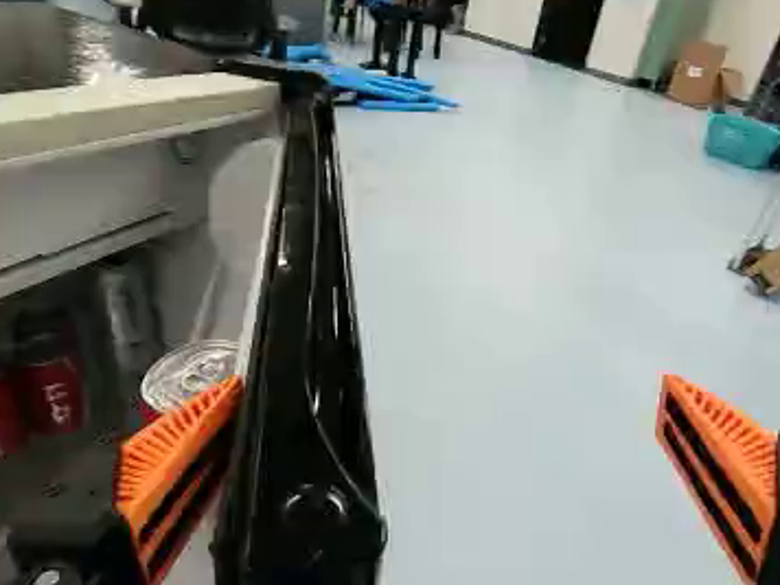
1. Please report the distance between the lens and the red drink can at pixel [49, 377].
The red drink can at pixel [49, 377] sits 55.1 cm from the camera.
